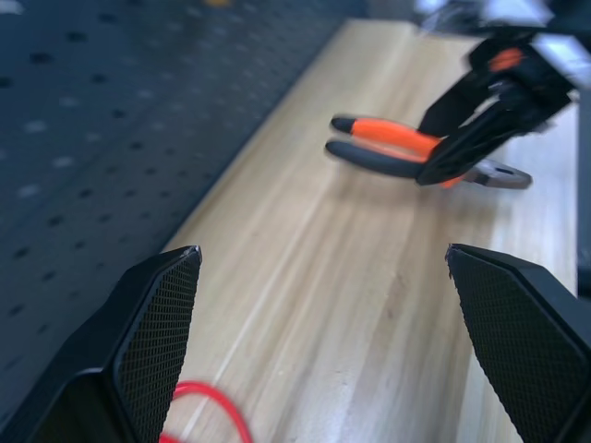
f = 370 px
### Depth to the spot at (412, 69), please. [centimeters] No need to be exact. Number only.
43

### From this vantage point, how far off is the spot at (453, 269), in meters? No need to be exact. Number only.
0.10

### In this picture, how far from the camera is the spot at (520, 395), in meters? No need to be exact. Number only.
0.07

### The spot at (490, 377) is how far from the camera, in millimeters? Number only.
81

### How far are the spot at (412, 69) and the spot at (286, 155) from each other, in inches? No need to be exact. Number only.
8

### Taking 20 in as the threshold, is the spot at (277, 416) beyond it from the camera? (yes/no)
no

